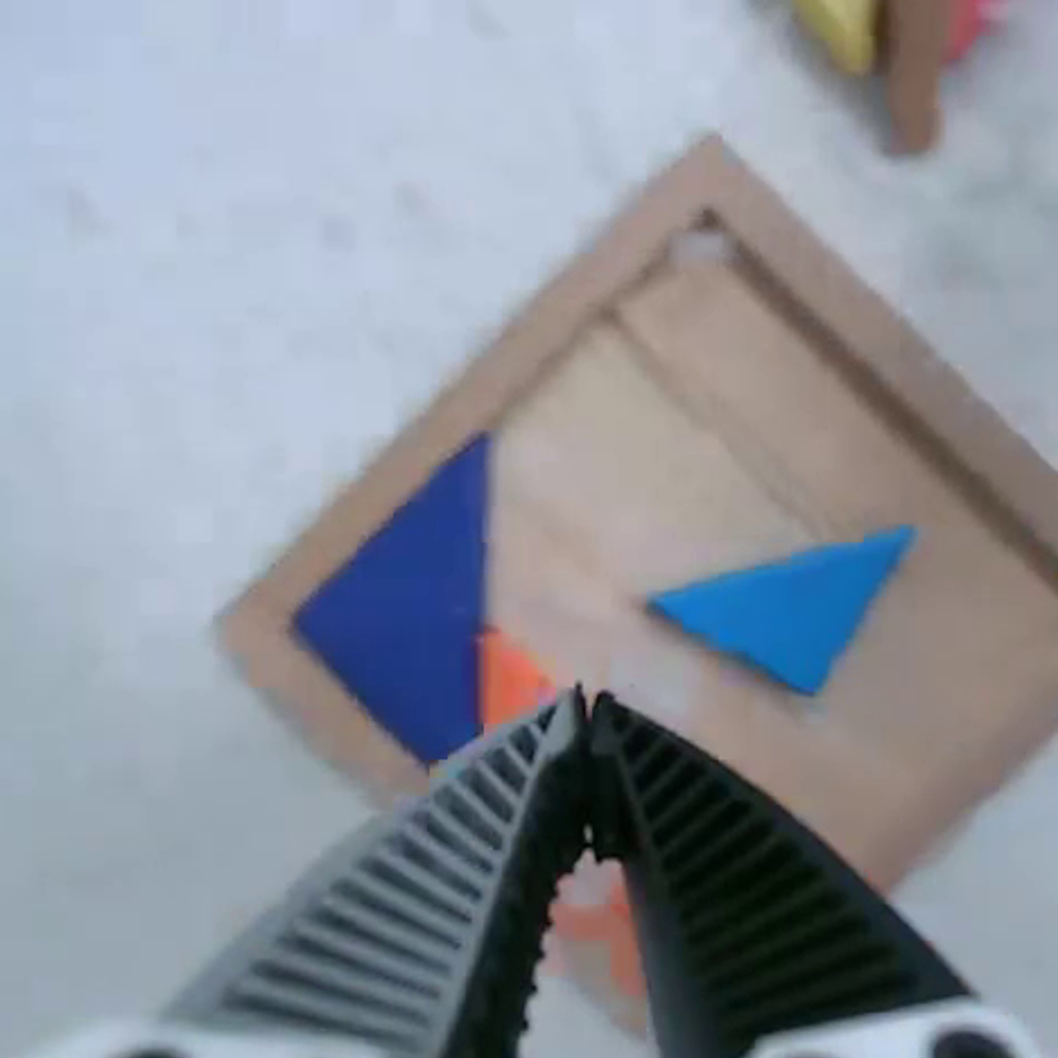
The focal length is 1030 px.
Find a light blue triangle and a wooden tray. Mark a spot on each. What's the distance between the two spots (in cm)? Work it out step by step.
Light blue triangle: at (785, 616), depth ~ 17.1 cm
Wooden tray: at (704, 405), depth ~ 16.8 cm
Offset across the image ~ 3.7 cm
Depth offset = 17.1 - 16.8 = 0.3 cm
Distance = sqrt(offset across the image**2 + depth offset**2) = sqrt(3.7**2 + 0.3**2) = 3.7 cm
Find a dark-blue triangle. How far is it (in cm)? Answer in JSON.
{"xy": [392, 622], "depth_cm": 17.6}
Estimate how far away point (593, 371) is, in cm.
16.9
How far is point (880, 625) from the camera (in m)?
0.171
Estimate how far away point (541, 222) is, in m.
0.170
